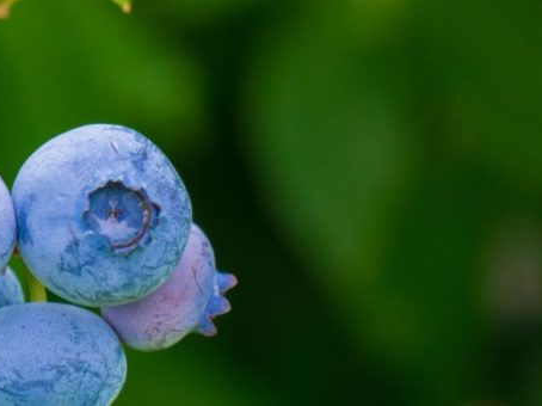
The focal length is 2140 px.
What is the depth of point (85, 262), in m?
0.190
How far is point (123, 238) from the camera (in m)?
0.189
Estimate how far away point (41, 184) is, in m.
0.192
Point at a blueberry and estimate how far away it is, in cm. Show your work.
Location: (100, 215)
Edge pixels: (60, 135), (141, 296)
Span in pixels = √((141 - 60)² + (296 - 135)²) = 180 px
Actual span ≈ 1.6 cm
Distance from the camera = focal length · actual span / span in pixels = 2140 · 1.6 / 180 = 19.0 cm
